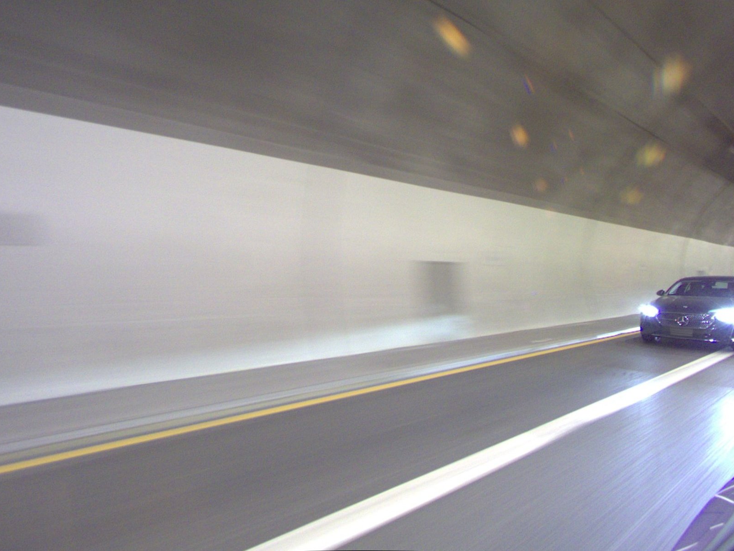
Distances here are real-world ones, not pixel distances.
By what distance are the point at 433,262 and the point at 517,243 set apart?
10.5 ft

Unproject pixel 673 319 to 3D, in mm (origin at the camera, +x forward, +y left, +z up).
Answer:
(9445, -6339, -865)

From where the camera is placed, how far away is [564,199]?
490 inches

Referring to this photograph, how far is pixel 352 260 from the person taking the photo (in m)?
7.92

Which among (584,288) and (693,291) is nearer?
(693,291)

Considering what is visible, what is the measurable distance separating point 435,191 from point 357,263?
2354 mm

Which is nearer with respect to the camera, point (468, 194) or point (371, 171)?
point (371, 171)

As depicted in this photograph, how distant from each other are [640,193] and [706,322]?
7.35 meters

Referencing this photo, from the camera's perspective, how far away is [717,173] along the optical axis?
57.8ft

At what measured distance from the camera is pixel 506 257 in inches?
436

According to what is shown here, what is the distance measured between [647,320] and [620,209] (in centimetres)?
603

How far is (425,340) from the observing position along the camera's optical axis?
8.74m

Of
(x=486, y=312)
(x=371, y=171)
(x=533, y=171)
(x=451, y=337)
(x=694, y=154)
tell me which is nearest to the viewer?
(x=371, y=171)

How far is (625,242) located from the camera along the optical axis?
1571 centimetres

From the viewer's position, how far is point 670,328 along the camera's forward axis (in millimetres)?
9504

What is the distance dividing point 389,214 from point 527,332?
4487 millimetres

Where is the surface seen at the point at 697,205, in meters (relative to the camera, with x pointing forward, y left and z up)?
(19.13, -13.88, 2.81)

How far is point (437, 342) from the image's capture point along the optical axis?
878cm

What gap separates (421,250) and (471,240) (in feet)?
5.37

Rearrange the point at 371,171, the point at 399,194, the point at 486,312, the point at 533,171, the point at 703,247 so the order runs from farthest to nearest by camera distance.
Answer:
the point at 703,247, the point at 533,171, the point at 486,312, the point at 399,194, the point at 371,171

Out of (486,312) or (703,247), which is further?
(703,247)

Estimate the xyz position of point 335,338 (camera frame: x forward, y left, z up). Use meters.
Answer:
(7.43, 0.50, -0.99)

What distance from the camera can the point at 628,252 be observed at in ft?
52.6
